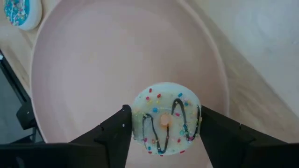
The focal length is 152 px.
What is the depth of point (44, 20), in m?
0.13
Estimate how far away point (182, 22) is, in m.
0.10
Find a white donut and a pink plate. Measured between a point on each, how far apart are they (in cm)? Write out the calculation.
White donut: at (140, 126), depth ≈ 9.6 cm
Pink plate: at (116, 55), depth ≈ 13.2 cm
Difference in the image plane ≈ 5.7 cm
Depth difference = 13.2 - 9.6 = 3.6 cm
Total distance = √(difference in the image plane² + depth difference²) = √(5.7² + 3.6²) = 6.7 cm
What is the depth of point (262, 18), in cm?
9.6
